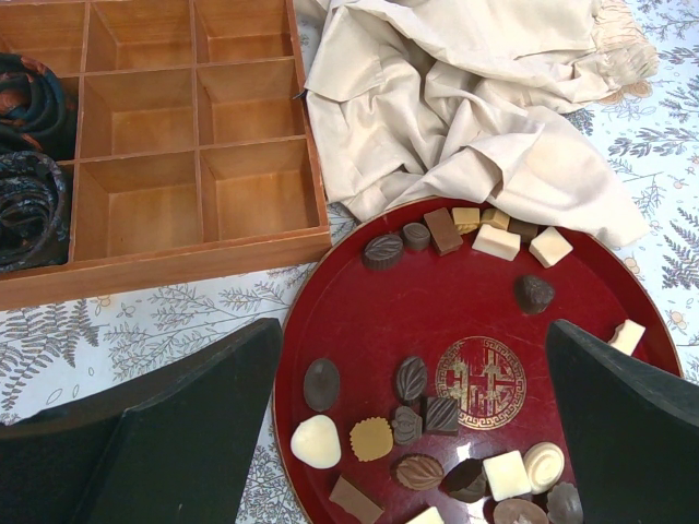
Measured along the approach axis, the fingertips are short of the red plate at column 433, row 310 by 13.1cm.
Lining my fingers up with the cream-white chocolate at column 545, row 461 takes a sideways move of 8.9cm to the right.
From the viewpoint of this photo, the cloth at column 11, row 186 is 32.6cm away.
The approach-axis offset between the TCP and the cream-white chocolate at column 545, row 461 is 2.4cm.
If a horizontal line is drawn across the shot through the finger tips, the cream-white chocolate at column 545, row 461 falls below it.
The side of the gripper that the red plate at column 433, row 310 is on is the right.
